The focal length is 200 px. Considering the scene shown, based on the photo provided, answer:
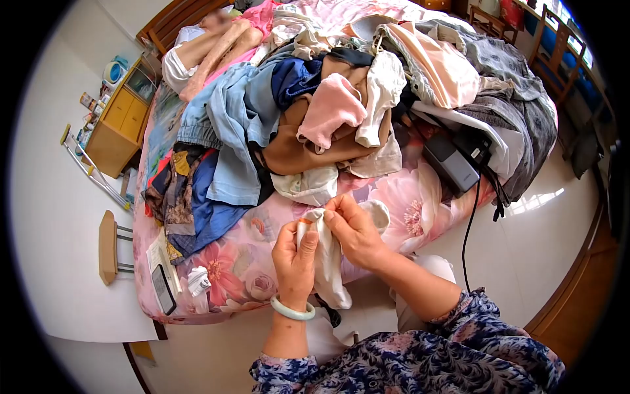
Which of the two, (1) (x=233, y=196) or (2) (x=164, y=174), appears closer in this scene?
(1) (x=233, y=196)

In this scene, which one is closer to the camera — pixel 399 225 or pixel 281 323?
pixel 281 323

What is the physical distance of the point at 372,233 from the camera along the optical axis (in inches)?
10.41

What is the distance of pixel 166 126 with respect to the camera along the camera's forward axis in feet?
2.537

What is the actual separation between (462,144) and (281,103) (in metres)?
0.389

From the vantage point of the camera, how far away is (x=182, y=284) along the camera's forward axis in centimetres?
43.1

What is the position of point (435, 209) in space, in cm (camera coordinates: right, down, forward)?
(22.8, 3.6, 34.1)

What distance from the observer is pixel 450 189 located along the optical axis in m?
0.348

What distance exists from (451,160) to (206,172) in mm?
559

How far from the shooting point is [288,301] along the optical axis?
268 millimetres

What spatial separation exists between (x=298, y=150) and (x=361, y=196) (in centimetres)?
15.2

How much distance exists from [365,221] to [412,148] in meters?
0.232

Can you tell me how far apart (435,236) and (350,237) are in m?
0.214

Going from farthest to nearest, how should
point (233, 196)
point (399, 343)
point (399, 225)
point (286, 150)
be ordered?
point (233, 196) > point (286, 150) > point (399, 225) > point (399, 343)

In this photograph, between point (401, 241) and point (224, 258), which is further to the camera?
point (224, 258)

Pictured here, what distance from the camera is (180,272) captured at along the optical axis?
0.453m

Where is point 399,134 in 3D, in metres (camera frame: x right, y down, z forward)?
(0.173, -0.119, 0.385)

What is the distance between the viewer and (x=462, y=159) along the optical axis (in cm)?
31.2

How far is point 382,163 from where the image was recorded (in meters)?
0.383

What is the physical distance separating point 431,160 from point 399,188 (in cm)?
10.1

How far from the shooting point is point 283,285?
0.887 feet

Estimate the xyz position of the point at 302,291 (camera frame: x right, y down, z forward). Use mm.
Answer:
(-21, 146, 266)

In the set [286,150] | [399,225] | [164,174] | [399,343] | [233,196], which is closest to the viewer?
[399,343]
